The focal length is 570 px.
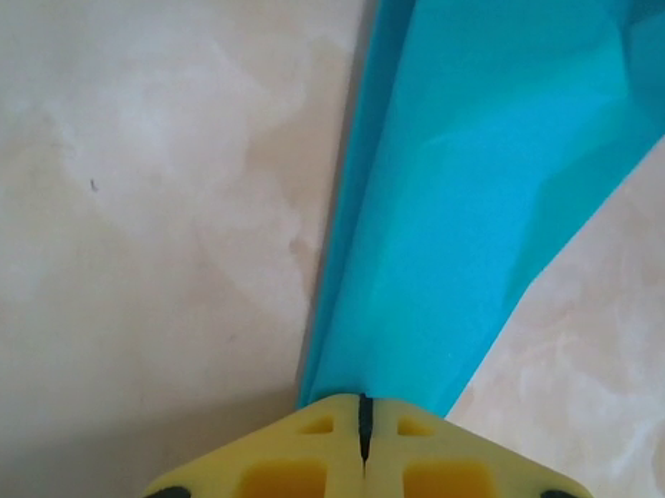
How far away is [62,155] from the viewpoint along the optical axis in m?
0.086

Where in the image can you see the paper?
(485, 163)

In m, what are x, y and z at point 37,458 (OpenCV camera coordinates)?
(-0.041, 0.029, 0.081)

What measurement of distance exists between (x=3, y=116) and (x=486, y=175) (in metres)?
0.082

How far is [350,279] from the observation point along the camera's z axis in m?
0.098

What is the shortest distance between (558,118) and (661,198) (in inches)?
1.51

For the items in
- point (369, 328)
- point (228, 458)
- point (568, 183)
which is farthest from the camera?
point (568, 183)

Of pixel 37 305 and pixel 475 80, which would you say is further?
pixel 475 80

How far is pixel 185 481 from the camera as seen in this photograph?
6.7 cm

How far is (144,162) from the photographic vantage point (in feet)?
0.295

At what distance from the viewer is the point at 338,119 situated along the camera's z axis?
10.3cm

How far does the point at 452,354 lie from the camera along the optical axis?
10.5 cm

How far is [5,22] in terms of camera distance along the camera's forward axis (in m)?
0.085

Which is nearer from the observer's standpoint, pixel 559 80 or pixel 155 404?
pixel 155 404

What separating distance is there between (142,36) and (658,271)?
12.0 centimetres

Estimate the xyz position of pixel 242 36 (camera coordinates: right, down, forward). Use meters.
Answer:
(-0.016, -0.037, 0.098)

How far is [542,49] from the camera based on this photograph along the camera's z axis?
0.114 metres
